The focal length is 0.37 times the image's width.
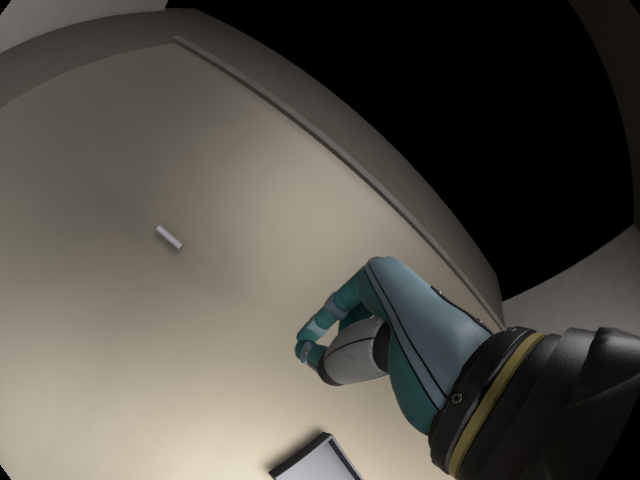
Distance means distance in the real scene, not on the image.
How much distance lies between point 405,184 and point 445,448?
11.733 feet

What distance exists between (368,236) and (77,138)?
643 mm

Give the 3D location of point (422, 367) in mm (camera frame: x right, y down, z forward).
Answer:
(33, 41, 64)

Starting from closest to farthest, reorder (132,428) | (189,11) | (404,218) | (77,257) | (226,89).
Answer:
(132,428) → (77,257) → (226,89) → (404,218) → (189,11)

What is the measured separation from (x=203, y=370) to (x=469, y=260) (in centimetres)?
456.1

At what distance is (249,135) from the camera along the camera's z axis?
47.2 centimetres

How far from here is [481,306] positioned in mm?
878

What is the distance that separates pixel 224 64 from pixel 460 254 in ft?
13.36

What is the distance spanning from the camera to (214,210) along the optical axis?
340 mm

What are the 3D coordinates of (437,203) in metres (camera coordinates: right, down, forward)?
(2.167, -0.673, 3.946)

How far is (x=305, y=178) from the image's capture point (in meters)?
0.52

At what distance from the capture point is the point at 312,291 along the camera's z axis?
38.1cm

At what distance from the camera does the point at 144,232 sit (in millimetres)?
255

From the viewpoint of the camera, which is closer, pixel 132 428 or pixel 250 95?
pixel 132 428

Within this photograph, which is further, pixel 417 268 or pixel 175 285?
pixel 417 268

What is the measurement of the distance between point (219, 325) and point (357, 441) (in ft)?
0.94

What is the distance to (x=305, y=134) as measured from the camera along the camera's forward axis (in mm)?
615

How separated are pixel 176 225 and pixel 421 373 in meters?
0.33

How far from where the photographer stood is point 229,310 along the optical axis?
285 mm

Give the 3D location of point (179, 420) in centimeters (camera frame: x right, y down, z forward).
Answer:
(-15.8, 20.3, 17.6)

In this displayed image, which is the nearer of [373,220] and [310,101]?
[373,220]

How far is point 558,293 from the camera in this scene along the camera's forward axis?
3.04m

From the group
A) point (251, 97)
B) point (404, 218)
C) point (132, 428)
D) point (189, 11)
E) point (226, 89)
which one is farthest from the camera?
point (189, 11)
